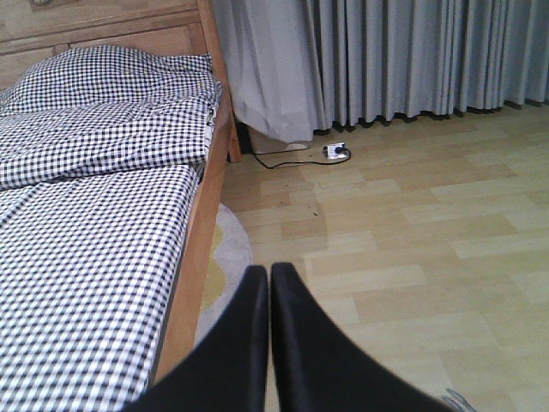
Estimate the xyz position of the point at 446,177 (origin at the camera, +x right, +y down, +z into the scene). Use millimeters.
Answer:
(790, -45, 1872)

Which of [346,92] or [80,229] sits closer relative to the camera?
[80,229]

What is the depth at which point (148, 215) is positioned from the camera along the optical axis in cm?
103.4

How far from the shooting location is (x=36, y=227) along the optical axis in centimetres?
105.7

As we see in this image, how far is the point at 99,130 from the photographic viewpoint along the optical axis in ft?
4.42

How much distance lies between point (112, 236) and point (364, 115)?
180.8 cm

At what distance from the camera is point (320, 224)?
1730 mm

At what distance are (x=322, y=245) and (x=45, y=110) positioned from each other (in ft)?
3.86

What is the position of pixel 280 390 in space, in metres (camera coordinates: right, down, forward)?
(0.003, 0.043, 0.091)

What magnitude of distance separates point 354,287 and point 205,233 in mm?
528

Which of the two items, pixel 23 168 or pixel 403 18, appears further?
pixel 403 18

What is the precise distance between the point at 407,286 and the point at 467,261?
222 mm

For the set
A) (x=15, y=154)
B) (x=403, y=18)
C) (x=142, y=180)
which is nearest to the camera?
(x=142, y=180)

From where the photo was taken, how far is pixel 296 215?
1.81 meters

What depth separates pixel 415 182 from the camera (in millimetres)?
1755

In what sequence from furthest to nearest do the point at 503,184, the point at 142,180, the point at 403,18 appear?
1. the point at 403,18
2. the point at 503,184
3. the point at 142,180

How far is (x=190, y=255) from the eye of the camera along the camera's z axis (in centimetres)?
106.8

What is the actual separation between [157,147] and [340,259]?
749 mm

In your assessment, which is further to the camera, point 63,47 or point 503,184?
point 63,47

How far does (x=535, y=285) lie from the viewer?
120.4cm

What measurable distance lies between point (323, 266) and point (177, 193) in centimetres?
64.2

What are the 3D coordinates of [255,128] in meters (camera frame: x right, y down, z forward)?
(-0.046, -0.275, 1.976)

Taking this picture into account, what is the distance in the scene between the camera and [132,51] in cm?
198.6
